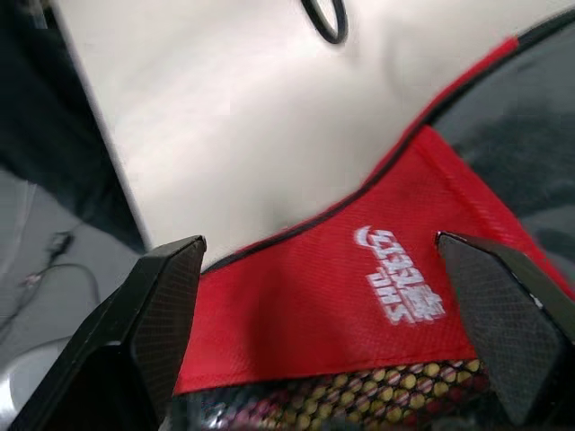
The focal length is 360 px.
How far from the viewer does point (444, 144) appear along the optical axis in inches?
4.83

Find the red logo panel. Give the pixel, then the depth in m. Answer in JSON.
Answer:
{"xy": [341, 287], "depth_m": 0.115}

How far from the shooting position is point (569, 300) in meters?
0.064

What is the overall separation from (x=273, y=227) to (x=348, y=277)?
4.6 centimetres

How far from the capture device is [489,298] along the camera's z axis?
0.254 feet

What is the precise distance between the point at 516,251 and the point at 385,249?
4.2cm

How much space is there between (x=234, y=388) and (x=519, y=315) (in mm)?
84

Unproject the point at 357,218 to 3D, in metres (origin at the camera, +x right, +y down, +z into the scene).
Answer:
(0.026, 0.001, 0.125)

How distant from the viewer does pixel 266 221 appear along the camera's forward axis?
154mm

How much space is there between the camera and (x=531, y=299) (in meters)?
0.065

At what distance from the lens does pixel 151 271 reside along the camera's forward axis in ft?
0.243

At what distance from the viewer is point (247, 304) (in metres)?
0.123

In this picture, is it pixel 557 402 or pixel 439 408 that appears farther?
pixel 439 408

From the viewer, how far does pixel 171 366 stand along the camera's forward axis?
73 millimetres

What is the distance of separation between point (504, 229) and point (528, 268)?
3.8 cm

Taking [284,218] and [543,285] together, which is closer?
[543,285]

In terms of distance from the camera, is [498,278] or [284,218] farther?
[284,218]

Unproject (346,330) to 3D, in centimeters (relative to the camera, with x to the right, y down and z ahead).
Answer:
(1.9, 3.5, 10.8)
